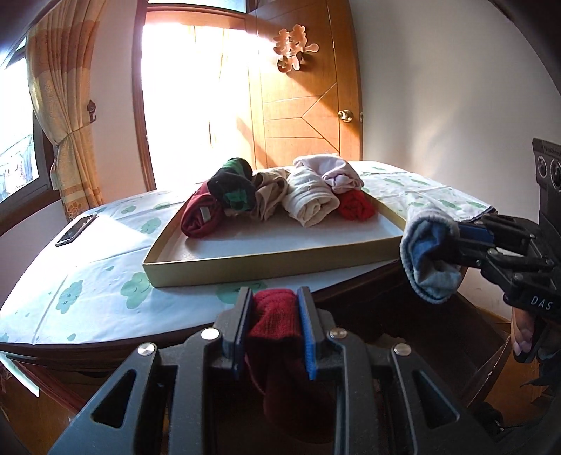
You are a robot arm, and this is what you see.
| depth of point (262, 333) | 8.6 centimeters |
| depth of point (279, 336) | 8.2 centimeters |
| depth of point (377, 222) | 28.2 centimeters |
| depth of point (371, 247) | 19.9 centimeters |
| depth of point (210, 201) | 26.8 centimeters |
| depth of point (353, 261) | 20.5 centimeters |
